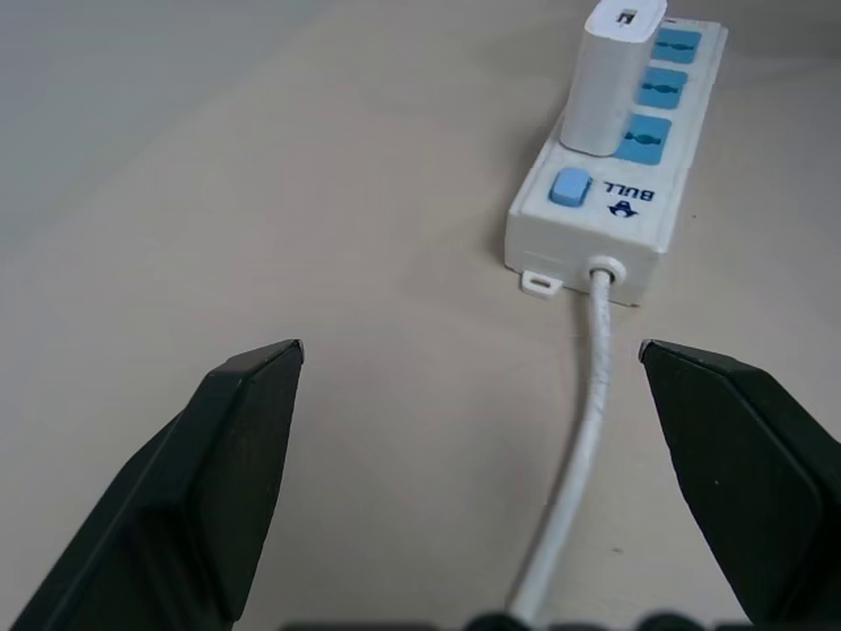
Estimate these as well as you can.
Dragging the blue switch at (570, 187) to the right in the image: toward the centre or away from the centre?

away from the centre

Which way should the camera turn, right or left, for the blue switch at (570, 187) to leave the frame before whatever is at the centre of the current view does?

left

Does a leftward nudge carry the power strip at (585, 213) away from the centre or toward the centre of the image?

toward the centre

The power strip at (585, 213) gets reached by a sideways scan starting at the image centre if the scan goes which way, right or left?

right

